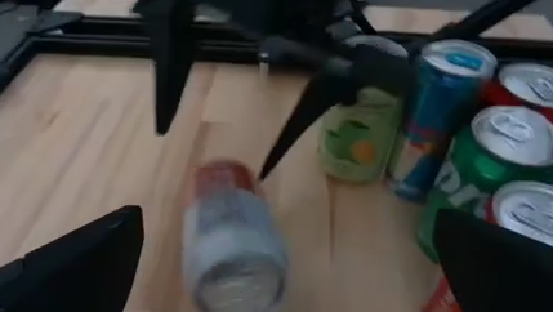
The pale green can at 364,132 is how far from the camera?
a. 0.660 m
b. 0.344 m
b

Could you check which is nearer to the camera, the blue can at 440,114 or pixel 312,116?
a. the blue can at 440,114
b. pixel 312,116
b

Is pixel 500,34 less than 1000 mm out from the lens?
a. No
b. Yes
b

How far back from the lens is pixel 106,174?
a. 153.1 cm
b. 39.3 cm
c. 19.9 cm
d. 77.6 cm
b

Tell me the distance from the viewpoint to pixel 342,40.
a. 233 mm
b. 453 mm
a

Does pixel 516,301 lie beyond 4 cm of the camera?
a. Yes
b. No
a

